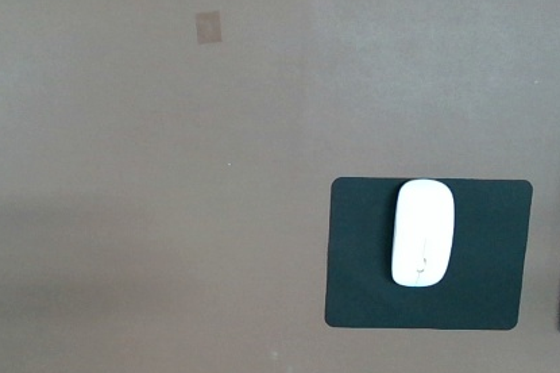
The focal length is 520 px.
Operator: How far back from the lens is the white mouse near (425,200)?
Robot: 53.0 cm
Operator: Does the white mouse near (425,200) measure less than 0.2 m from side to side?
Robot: yes
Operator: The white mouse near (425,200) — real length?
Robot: 10.9 cm
